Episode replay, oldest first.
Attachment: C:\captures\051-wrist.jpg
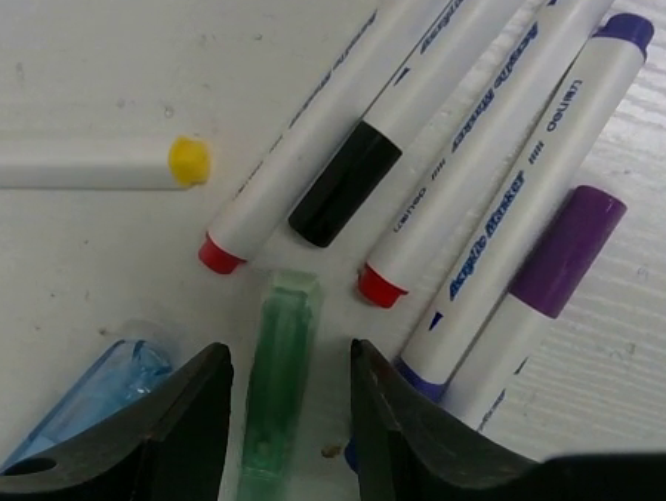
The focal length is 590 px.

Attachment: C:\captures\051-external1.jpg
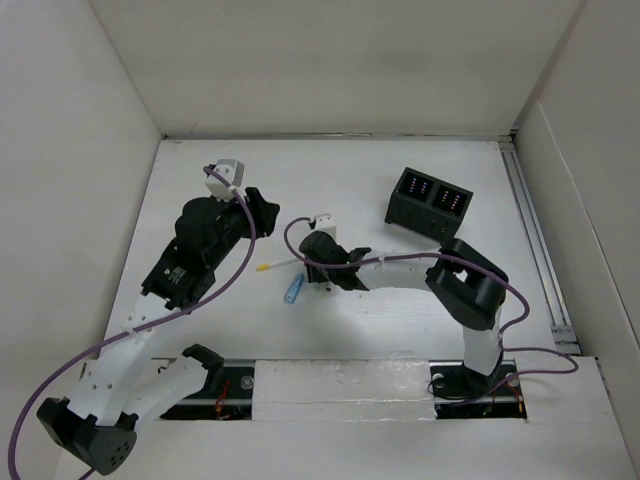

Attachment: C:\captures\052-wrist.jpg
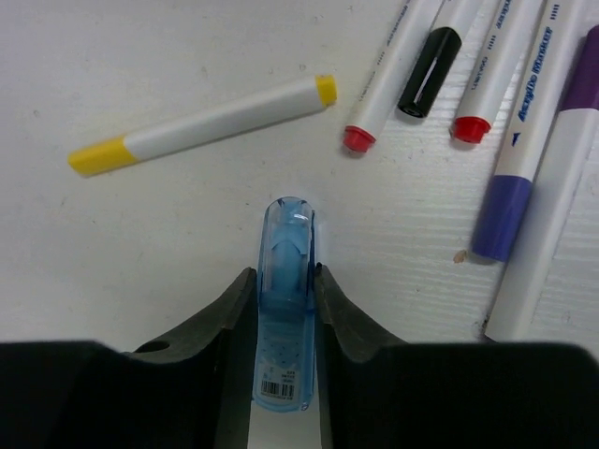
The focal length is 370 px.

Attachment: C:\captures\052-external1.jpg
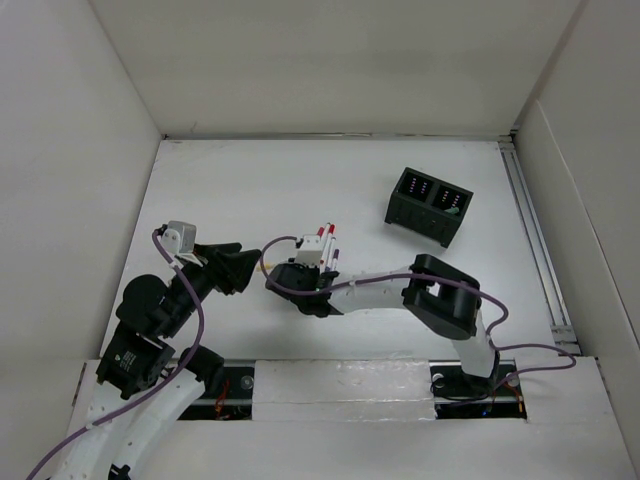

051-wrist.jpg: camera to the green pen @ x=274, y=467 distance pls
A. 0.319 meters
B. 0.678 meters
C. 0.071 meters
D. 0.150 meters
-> D. 0.150 meters
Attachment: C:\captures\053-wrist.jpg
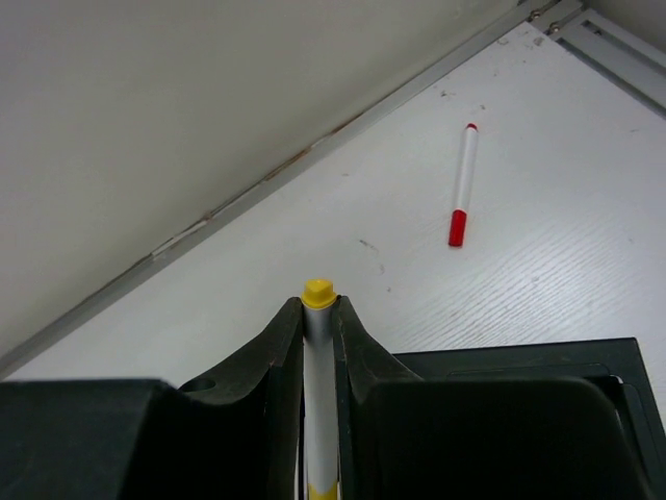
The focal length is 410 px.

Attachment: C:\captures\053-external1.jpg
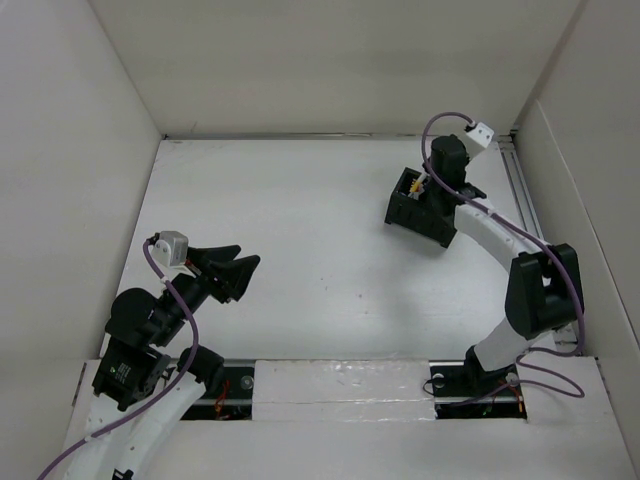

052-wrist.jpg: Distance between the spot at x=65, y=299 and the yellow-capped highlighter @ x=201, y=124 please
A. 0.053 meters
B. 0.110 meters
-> B. 0.110 meters
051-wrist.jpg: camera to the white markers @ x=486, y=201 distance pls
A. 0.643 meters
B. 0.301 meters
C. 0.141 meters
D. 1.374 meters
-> C. 0.141 meters
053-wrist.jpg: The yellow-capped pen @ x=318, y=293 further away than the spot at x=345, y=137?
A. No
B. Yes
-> A. No
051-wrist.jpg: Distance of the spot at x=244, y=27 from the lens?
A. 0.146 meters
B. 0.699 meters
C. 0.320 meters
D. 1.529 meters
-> A. 0.146 meters
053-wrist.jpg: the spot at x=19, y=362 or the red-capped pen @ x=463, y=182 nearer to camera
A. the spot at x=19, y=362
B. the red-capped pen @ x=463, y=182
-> B. the red-capped pen @ x=463, y=182
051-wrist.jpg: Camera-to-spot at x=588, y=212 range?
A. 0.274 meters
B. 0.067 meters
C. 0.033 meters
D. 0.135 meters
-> D. 0.135 meters
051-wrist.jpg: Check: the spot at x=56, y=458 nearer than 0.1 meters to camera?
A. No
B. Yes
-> B. Yes
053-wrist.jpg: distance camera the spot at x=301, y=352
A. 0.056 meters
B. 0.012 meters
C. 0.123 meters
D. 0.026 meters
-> C. 0.123 meters
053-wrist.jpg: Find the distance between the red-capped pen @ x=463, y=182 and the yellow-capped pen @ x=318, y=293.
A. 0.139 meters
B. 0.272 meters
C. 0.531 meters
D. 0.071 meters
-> B. 0.272 meters
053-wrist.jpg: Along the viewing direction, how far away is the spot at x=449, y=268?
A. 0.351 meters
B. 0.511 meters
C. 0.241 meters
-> A. 0.351 meters
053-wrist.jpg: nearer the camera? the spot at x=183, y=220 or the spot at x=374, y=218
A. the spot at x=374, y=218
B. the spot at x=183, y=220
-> A. the spot at x=374, y=218
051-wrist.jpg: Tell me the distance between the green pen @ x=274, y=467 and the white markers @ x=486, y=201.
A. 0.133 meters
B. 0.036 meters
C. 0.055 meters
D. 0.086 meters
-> D. 0.086 meters
